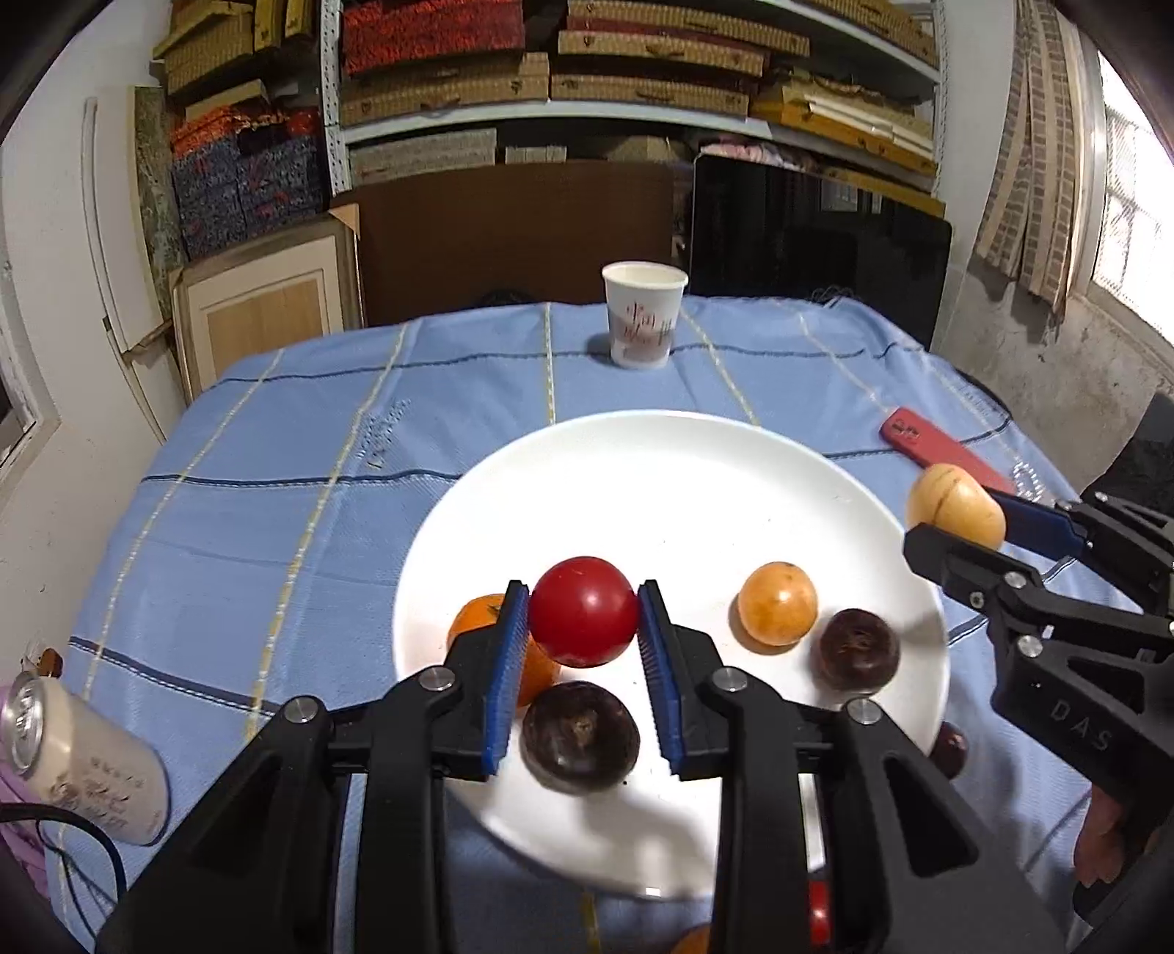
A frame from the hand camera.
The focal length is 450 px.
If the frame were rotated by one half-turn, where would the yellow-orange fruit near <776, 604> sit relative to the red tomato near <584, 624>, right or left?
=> Left
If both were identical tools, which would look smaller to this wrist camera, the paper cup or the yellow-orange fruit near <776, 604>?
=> The paper cup
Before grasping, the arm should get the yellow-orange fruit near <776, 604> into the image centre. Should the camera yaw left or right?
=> Right
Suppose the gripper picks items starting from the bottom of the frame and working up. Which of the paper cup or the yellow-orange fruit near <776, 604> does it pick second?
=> The paper cup
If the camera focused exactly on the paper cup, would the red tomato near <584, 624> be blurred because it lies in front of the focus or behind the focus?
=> In front of the focus
